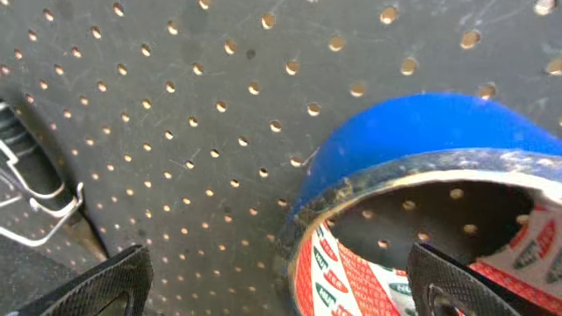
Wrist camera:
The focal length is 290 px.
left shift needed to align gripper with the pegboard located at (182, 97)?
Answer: yes
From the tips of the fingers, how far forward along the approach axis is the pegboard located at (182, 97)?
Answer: 5.6 centimeters
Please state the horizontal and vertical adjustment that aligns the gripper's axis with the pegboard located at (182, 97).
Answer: 4.6 centimeters left, then 3.7 centimeters up
